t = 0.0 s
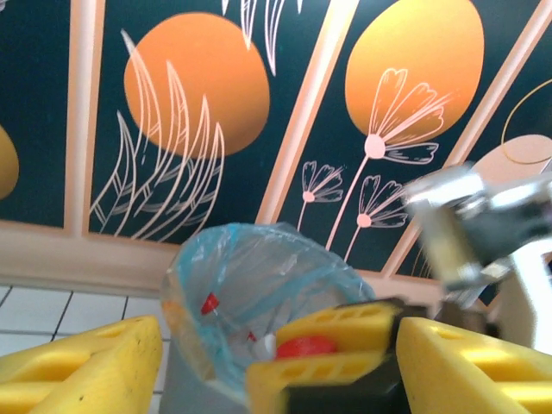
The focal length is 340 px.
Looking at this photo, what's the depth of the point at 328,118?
roughly 611 mm

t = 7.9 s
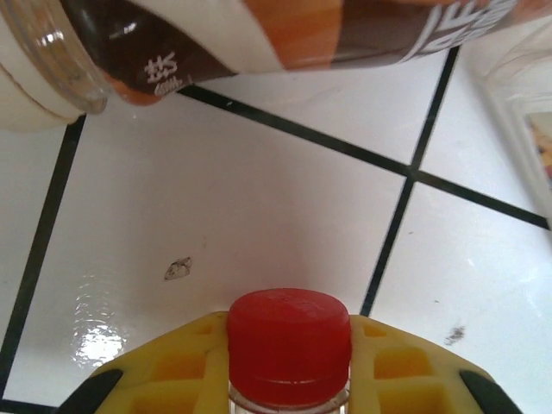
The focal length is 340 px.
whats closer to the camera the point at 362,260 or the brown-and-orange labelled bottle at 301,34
the brown-and-orange labelled bottle at 301,34

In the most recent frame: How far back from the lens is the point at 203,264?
roughly 102 mm

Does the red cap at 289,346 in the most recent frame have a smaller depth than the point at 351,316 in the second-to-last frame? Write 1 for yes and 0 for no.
1

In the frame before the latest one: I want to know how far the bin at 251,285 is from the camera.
roughly 552 mm

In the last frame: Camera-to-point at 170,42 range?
roughly 62 mm

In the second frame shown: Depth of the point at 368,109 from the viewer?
roughly 106 mm

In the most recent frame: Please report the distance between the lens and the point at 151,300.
roughly 100 mm

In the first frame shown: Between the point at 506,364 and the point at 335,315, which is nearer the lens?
the point at 506,364

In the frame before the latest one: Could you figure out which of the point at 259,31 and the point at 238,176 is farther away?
the point at 238,176

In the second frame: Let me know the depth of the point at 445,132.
roughly 112 mm

